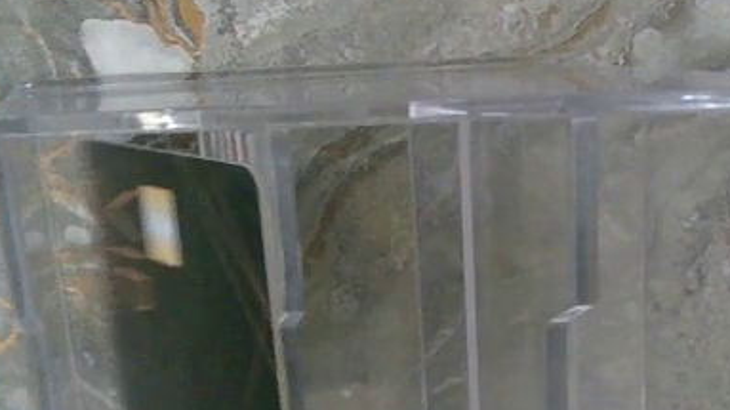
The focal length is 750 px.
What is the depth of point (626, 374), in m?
0.149
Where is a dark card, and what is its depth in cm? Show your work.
Location: (176, 214)
Opposite edges: (114, 326), (267, 305)
Size in pixels = √((267 − 114)² + (326 − 305)²) = 154 px
Physical size ≈ 2.8 cm
Depth = focal length × physical size ÷ size in pixels = 750 × 2.8 ÷ 154 = 13.6 cm
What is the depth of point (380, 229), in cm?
13.7
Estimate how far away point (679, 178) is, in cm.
14.3
